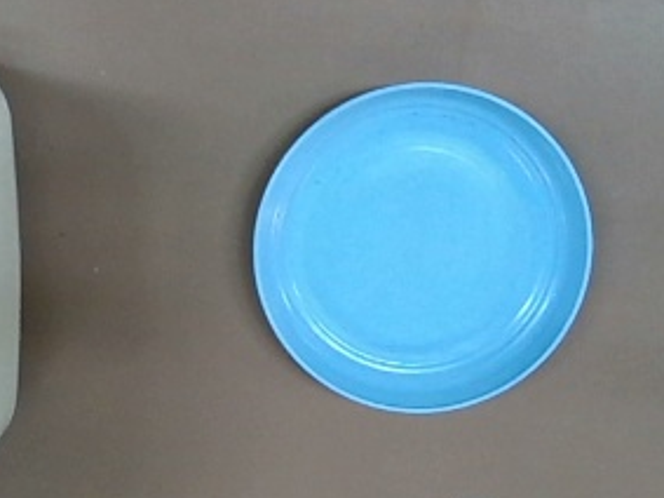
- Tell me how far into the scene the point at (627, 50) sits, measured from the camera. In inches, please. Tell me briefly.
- About 21.5 inches.
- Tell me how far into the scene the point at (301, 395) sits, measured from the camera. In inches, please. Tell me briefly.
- About 22.8 inches.
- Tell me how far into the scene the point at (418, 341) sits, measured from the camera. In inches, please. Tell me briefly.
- About 22.3 inches.
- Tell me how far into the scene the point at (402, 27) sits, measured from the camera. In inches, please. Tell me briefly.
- About 20.9 inches.
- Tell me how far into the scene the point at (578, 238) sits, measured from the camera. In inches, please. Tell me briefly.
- About 21.7 inches.
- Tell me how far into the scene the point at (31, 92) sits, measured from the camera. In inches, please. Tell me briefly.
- About 20.5 inches.
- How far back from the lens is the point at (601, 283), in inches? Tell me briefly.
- Approximately 22.8 inches.
